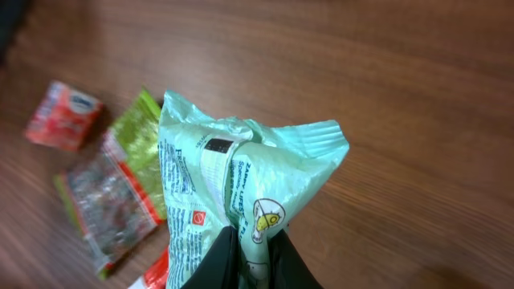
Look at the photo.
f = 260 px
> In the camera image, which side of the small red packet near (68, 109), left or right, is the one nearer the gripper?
right
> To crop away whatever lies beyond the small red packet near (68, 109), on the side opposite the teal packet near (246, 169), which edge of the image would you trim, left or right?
left
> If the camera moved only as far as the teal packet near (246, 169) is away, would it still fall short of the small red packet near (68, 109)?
yes
